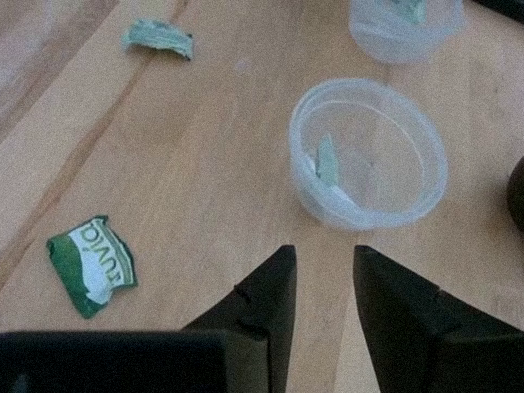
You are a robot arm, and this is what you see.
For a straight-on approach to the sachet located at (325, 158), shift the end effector 0.011 meters right and 0.003 meters up.
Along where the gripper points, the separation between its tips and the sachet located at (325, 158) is 0.113 meters.
